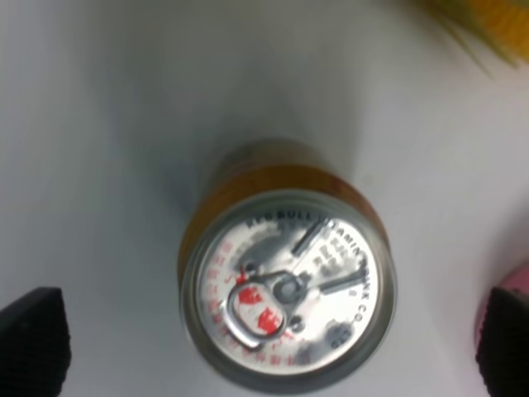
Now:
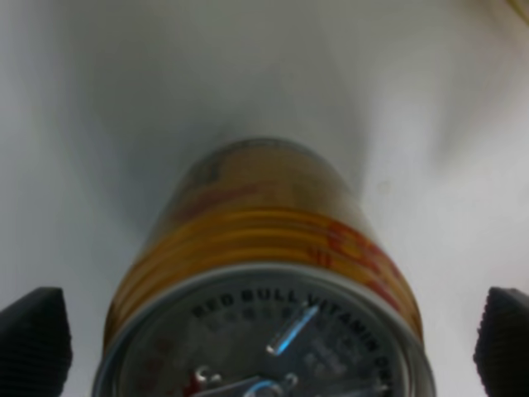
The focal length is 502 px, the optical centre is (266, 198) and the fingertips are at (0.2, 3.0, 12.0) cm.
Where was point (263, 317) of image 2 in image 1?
[290, 228]
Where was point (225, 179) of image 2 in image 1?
[257, 155]
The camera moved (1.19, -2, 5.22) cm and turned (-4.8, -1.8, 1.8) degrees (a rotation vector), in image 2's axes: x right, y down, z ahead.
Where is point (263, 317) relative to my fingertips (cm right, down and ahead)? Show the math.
Match in image 1: (290, 228)
Lens distortion: small
Without the rotation = (290, 228) rotated by (4.8, 1.8, -1.8) degrees = (306, 185)
Shift in y = 185 − 317 = -132 px
Pixels from centre = 185 − 198 = -13 px
Depth = (focal length × move down − pixels from centre × move ahead) ÷ shift = (502 × (-2) − (-13) × 5.22) ÷ (-132) = (-1004 − (-67.86)) ÷ (-132) = -936.14 ÷ (-132) = 7.1 cm
Right of the camera = (x − centre x) × depth ÷ focal length = (263 − 266) × 7.1 ÷ 502 = 0.0 cm
Down from the camera = (y − centre y) × depth ÷ focal length = (317 − 198) × 7.1 ÷ 502 = 1.7 cm
Offset = (right, down, depth) − fingertips = (0.0, 1.7, 7.1) − (0.2, 3.0, 12.0) = (-0.2, -1.3, -4.9) cm
Between the fingers? no
